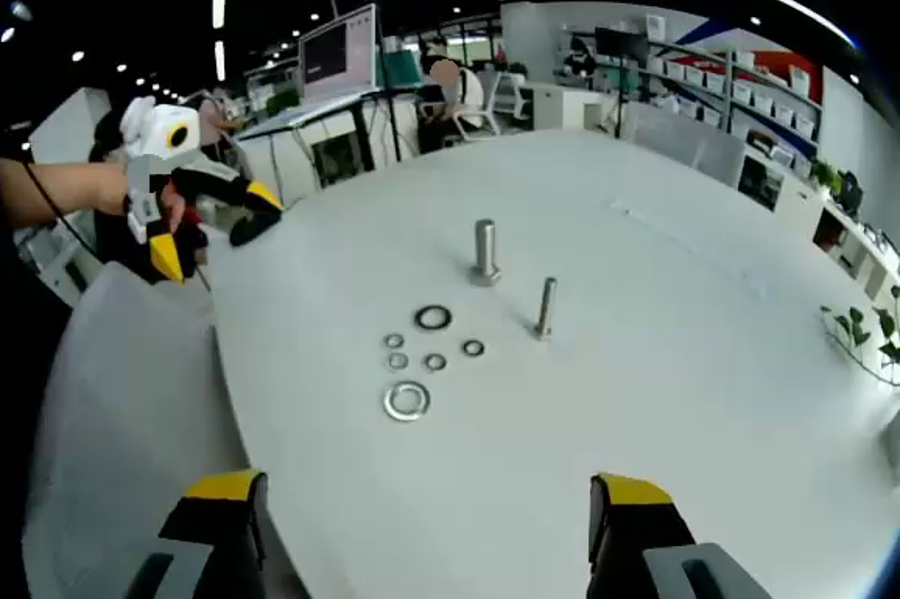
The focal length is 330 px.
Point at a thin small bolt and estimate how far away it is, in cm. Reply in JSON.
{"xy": [542, 329], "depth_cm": 26.0}
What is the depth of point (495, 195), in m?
0.486
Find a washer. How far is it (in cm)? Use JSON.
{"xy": [407, 386], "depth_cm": 25.4}
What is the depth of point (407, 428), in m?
0.228
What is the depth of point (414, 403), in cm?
24.2
